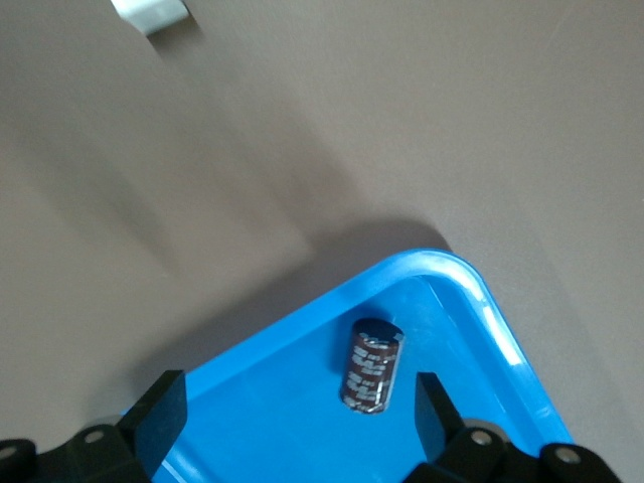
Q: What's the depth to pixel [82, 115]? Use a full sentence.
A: In this image, the depth of pixel [82, 115] is roughly 20.1 cm.
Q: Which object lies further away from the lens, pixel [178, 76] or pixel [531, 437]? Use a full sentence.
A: Seen from the camera, of pixel [178, 76] and pixel [531, 437] the further one is pixel [531, 437].
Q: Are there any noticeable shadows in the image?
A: Yes, soft dark shadows fall across the pale surface.
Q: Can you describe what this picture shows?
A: A dark cylinder with pale printed text sits in a bright blue tray on a greyish surface, with black gripper fingers reaching in from the bottom edge.
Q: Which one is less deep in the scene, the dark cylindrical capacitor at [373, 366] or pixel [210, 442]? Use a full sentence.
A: Between the dark cylindrical capacitor at [373, 366] and pixel [210, 442], the one closer to the camera is the dark cylindrical capacitor at [373, 366].
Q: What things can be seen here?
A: Blue tray, dark printed cylinder, black gripper fingers, part of a white object
